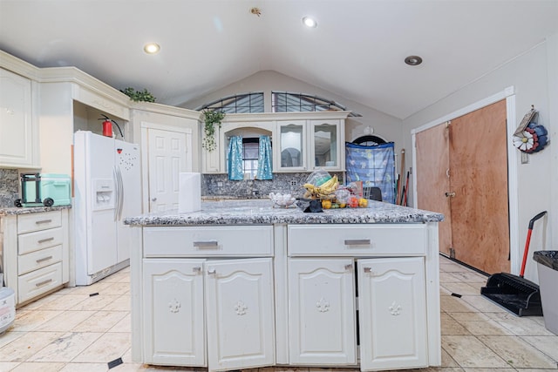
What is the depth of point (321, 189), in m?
1.63
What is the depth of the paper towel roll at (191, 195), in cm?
152.1
